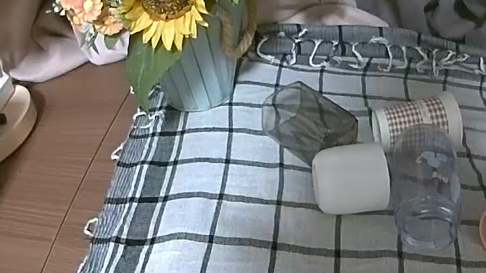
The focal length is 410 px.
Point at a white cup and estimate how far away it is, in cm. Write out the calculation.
Pixel: (350, 177)
Endpoints: (313, 183), (388, 174)
Apparent size = √((388 − 313)² + (183 − 174)²) = 76 px
Real size ≈ 7.0 cm
Distance = focal length × real size ÷ apparent size = 410 × 7.0 ÷ 76 = 37.8 cm
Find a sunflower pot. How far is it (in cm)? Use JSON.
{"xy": [198, 83], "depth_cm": 48.8}
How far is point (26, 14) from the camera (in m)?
0.569
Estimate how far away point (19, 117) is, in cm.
49.1
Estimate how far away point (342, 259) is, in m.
0.372
